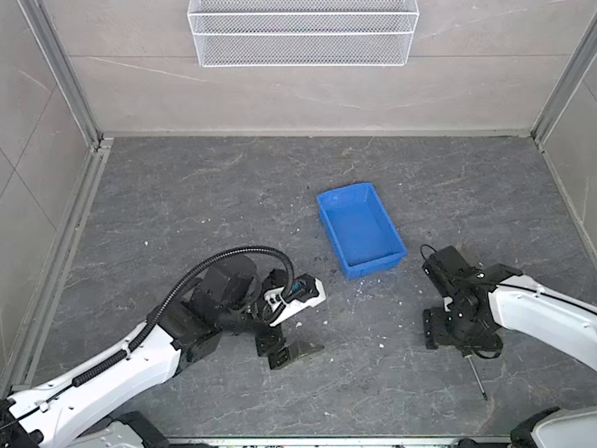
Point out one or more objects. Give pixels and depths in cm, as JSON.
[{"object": "blue plastic bin", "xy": [365, 238], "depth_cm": 104.1}]
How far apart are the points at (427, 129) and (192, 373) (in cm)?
84.4
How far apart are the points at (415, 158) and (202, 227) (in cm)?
55.6
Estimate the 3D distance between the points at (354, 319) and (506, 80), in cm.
69.8
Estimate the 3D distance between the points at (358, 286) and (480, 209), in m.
0.358
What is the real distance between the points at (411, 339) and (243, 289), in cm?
41.8
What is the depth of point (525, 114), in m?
1.240
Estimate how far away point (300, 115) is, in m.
1.222
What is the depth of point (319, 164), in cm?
117.8
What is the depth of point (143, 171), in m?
1.157
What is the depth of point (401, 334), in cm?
89.7
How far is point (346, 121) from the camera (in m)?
1.246
